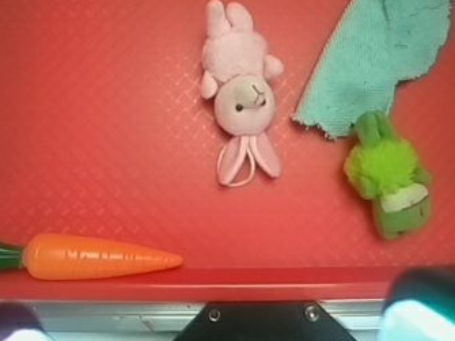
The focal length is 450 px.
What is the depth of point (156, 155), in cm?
29.5
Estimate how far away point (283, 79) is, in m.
0.299
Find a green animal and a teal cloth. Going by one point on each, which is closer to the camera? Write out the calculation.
Green animal: pixel (385, 170), depth ≈ 26.4 cm
Teal cloth: pixel (387, 40), depth ≈ 29.1 cm
Compare the depths: 26.4 < 29.1
Closer to the camera: green animal
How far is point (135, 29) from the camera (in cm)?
30.2
